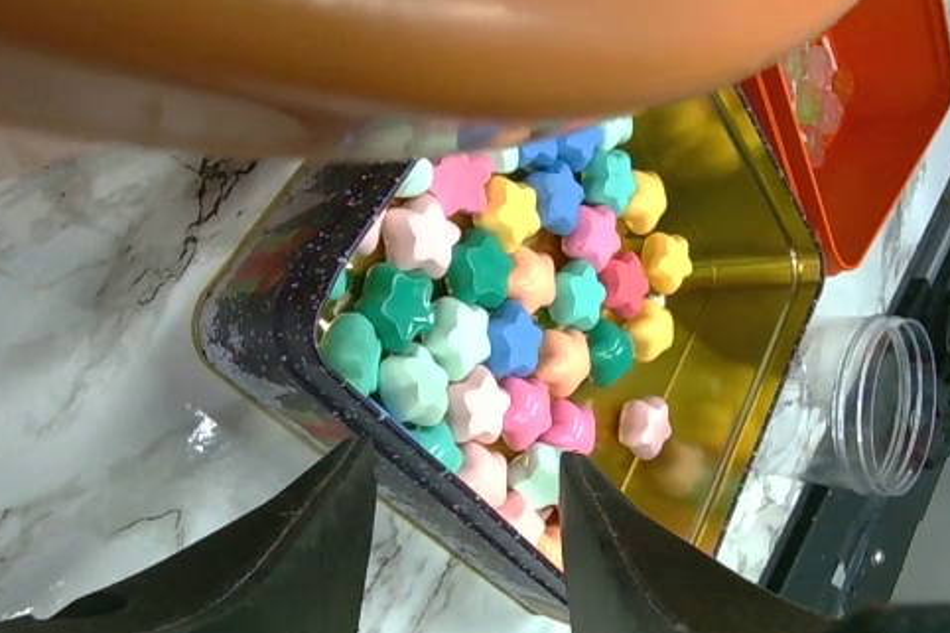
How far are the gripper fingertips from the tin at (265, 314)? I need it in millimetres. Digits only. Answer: 53
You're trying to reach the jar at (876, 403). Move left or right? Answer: right
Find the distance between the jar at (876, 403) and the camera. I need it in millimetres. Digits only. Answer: 349
